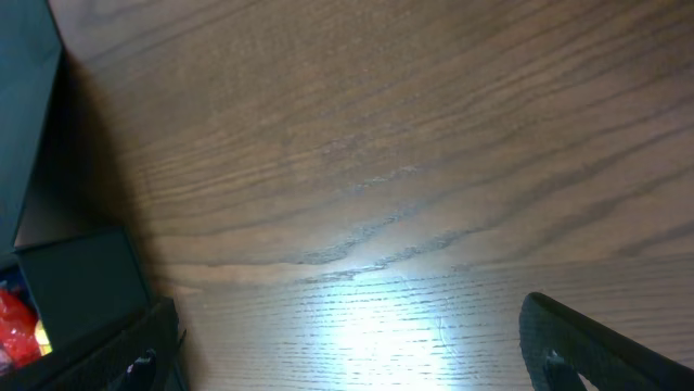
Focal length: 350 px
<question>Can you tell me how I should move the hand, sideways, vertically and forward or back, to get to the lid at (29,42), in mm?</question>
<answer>293 millimetres to the left, then 64 millimetres up, then 278 millimetres forward.</answer>
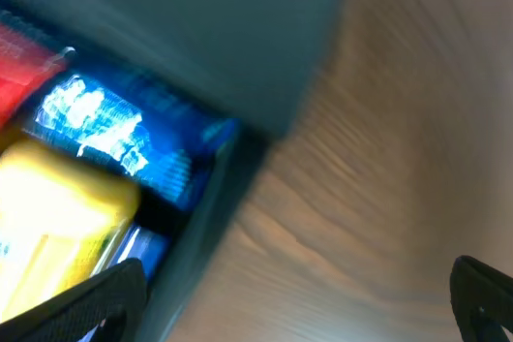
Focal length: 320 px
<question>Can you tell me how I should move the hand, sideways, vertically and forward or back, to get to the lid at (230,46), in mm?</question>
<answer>38 millimetres to the left, then 59 millimetres up, then 125 millimetres forward.</answer>
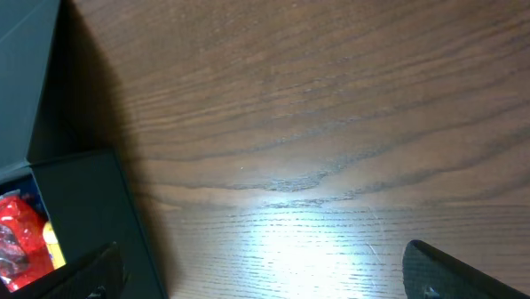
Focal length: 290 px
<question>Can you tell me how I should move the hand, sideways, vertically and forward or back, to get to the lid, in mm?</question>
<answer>281 millimetres to the left, then 78 millimetres up, then 290 millimetres forward.</answer>
